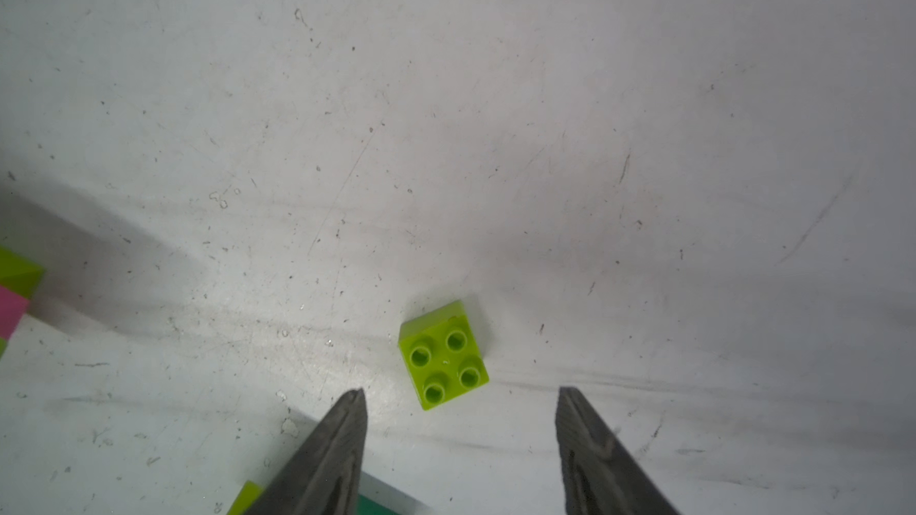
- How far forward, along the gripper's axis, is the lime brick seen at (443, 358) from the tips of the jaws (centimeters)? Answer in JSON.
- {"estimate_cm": 4.4}
